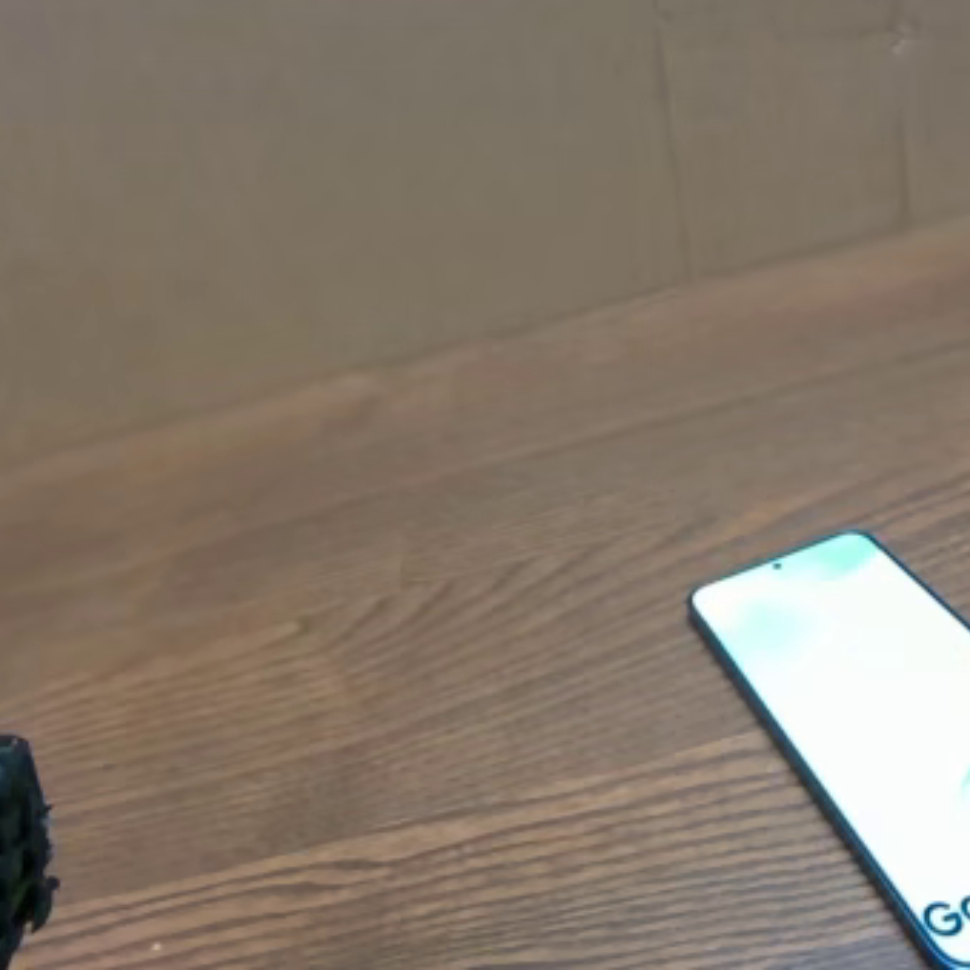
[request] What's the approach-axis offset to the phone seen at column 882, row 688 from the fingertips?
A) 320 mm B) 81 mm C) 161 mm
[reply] C
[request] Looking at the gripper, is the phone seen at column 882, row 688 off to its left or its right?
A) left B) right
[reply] B
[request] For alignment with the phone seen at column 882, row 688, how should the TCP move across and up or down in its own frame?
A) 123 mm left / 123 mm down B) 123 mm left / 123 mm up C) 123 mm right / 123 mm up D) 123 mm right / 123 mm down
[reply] D
